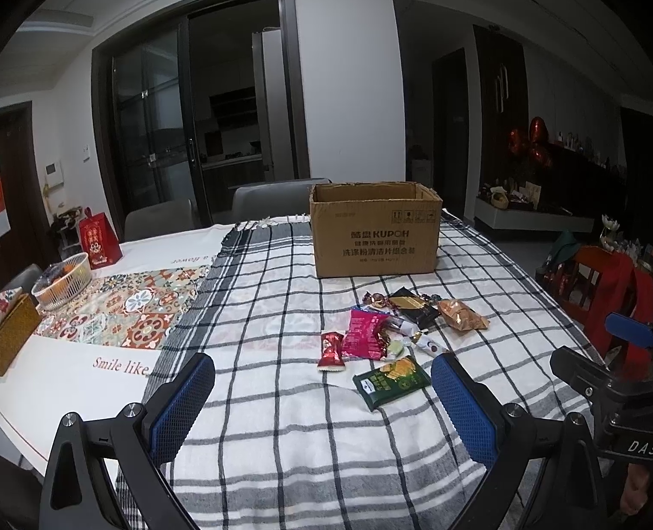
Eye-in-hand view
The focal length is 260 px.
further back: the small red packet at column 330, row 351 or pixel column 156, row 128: pixel column 156, row 128
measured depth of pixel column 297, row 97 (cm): 130.0
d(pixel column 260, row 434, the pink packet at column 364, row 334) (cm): 17.9
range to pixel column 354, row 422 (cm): 24.4
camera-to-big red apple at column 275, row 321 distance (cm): no big red apple visible
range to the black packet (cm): 37.8
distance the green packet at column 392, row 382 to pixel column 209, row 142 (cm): 413.7
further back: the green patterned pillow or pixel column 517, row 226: not found
